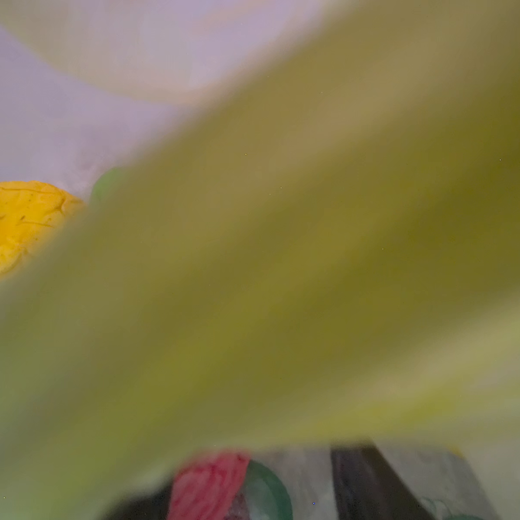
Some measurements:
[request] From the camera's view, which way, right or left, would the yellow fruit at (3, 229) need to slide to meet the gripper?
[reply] right
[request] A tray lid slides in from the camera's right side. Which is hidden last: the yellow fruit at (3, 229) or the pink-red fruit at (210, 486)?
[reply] the yellow fruit
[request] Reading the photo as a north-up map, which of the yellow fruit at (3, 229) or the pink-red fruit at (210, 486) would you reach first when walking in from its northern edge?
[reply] the yellow fruit
